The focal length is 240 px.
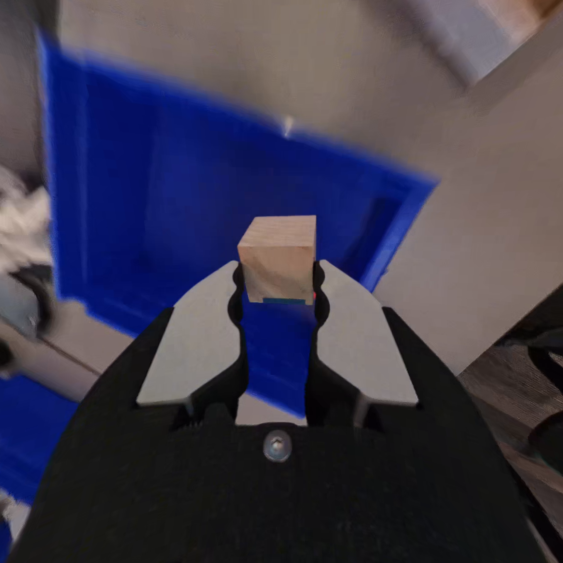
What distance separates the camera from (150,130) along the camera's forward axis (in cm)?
26.0

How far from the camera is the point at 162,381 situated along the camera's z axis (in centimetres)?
6.5

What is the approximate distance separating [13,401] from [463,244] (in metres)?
0.802

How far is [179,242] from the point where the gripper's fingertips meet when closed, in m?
0.213

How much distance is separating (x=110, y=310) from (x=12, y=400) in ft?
1.534

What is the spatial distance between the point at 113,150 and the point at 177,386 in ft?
0.878

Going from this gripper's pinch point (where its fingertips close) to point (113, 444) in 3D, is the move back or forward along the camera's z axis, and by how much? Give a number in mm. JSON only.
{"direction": "back", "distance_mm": 90}

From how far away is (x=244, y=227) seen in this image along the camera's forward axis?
27.8cm

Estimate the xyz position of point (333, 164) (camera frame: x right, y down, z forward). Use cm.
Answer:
(4.4, -9.9, 20.0)

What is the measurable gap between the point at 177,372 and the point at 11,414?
66.3 cm

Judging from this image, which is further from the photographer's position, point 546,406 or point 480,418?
point 546,406

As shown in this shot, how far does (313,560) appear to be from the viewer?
36mm

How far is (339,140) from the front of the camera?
0.752ft

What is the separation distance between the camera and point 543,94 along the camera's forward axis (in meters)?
0.185

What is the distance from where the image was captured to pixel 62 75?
176mm

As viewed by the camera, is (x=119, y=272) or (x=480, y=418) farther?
(x=119, y=272)

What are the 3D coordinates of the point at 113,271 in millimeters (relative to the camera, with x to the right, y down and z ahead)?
(-206, -12, 290)

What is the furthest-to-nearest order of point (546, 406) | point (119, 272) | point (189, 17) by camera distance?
point (546, 406), point (119, 272), point (189, 17)

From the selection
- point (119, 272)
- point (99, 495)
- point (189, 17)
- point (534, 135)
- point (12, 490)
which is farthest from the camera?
point (12, 490)

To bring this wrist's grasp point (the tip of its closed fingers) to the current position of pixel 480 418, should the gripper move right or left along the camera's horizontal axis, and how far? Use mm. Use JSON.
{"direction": "right", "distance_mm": 50}

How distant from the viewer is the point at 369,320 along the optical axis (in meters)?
0.086

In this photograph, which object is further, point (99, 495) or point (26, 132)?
point (26, 132)

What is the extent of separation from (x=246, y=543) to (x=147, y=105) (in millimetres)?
329

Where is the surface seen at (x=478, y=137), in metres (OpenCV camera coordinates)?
(0.169, -0.124, 0.203)

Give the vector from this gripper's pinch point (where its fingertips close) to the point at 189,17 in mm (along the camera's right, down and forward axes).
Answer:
(-86, -240, 81)

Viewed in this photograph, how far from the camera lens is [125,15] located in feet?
0.773

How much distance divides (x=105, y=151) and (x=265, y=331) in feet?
0.818
